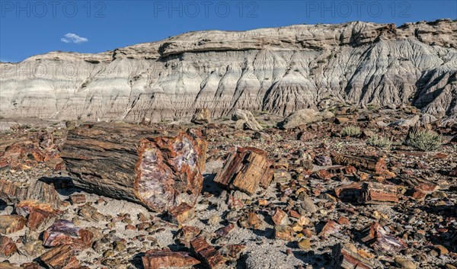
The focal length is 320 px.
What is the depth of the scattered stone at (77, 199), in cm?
688.1
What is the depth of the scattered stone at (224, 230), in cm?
570.3
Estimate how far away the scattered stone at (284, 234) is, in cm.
524.6
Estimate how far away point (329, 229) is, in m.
5.38
